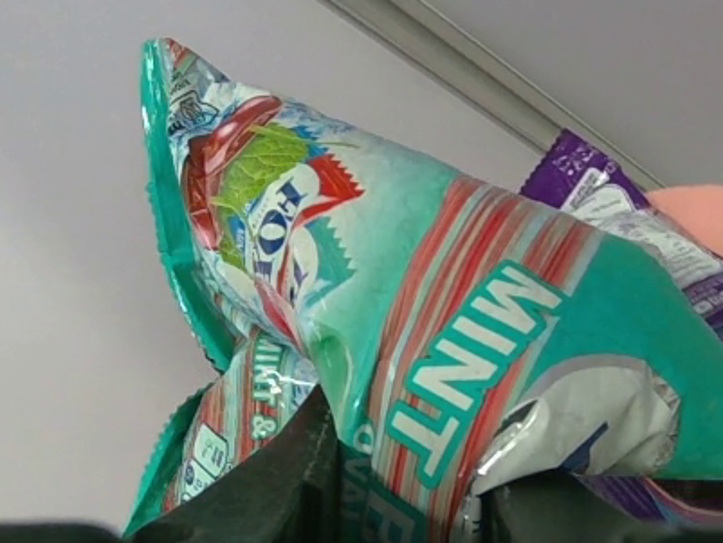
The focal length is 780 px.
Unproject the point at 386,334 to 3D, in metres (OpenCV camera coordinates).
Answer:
(0.003, 0.008, 0.101)

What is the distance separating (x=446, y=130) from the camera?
22.07 inches

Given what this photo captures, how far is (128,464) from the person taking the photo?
499mm

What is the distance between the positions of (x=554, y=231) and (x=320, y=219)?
0.035 m

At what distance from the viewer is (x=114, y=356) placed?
1.581ft

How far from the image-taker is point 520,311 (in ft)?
0.323

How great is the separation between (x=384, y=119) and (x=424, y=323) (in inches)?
17.68

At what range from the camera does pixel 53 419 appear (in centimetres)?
47.1

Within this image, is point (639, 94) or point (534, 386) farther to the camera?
point (639, 94)

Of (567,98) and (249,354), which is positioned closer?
(249,354)

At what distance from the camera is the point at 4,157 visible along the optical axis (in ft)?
1.424

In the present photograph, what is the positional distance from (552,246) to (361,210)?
0.029 meters

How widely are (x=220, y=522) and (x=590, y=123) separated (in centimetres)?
54.0

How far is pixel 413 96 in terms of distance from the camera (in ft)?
1.782

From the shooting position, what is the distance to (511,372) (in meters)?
0.094

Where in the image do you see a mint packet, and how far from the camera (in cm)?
(502, 377), 9.4 cm

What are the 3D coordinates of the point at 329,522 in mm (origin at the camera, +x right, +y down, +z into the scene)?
(-4, 32, 98)
